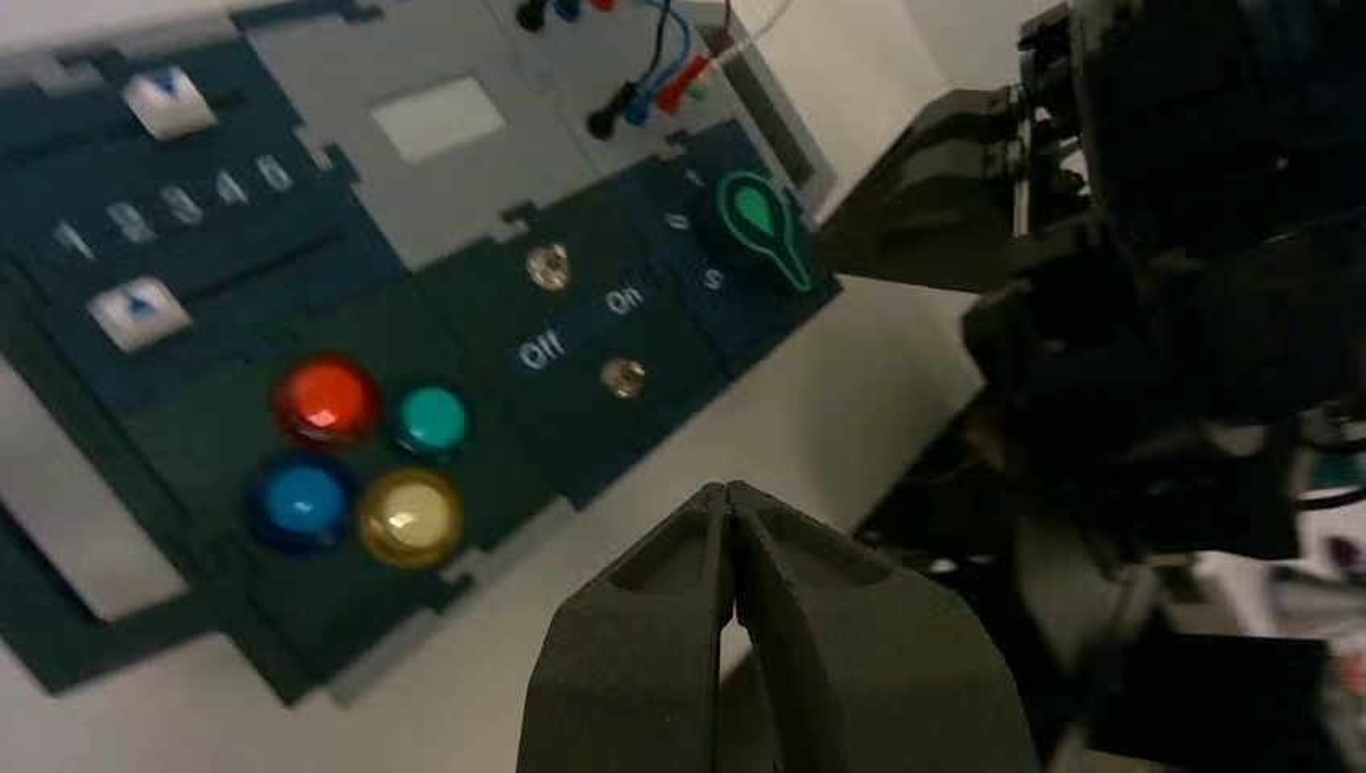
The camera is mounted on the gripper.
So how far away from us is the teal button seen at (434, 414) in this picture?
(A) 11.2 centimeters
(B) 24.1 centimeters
B
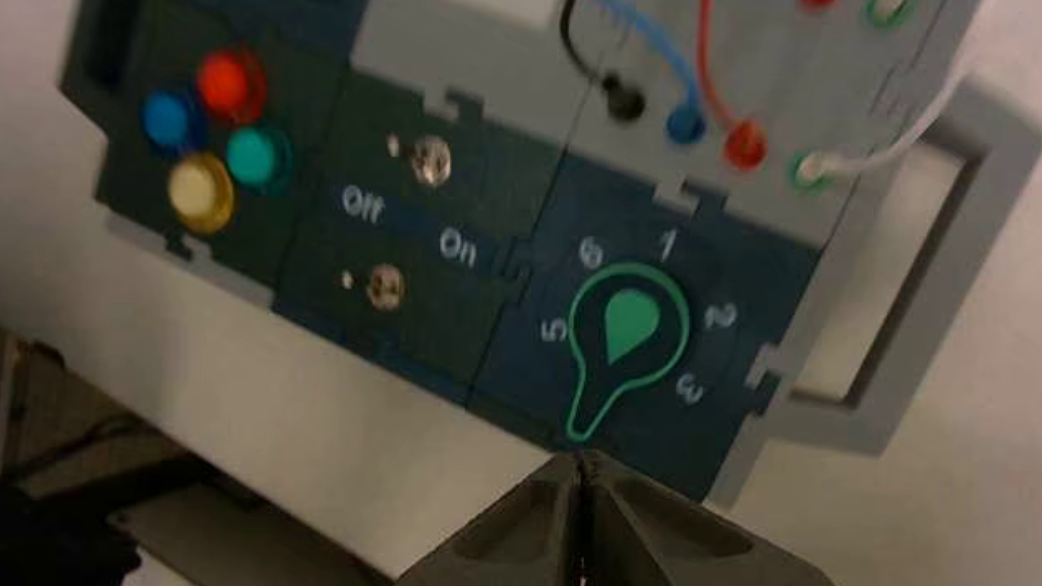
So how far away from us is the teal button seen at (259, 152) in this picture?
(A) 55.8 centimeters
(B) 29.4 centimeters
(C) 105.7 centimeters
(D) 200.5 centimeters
B
